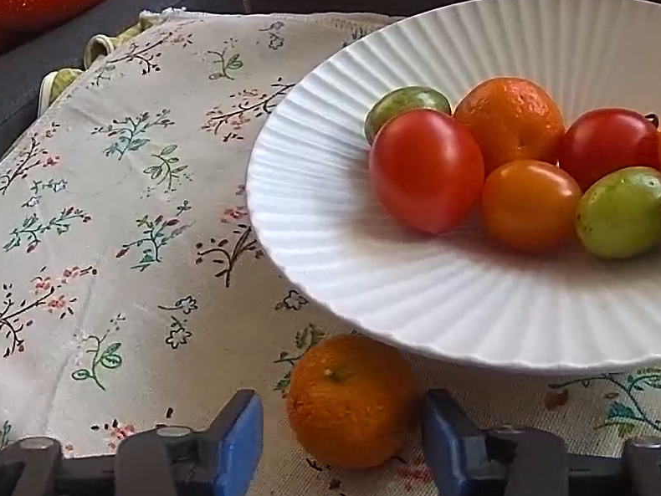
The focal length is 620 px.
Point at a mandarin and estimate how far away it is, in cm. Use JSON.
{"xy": [353, 402], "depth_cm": 14.3}
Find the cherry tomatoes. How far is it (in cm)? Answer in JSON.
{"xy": [428, 181], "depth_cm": 19.2}
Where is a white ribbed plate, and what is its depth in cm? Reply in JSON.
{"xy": [512, 335], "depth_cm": 14.9}
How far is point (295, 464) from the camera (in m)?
0.176
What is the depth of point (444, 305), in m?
0.169
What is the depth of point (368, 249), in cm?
19.7
